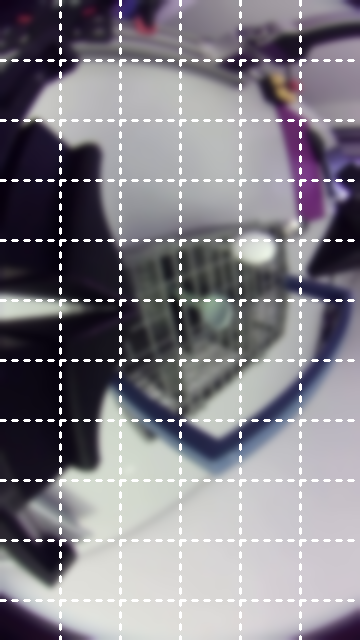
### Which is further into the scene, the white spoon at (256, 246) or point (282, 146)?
point (282, 146)

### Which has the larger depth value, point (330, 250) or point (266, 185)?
point (266, 185)

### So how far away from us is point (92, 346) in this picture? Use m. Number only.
0.052

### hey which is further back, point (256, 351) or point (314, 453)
point (314, 453)

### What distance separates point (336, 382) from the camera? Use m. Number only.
0.692

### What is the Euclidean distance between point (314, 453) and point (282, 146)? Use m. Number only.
0.812

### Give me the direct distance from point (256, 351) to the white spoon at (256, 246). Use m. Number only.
0.117

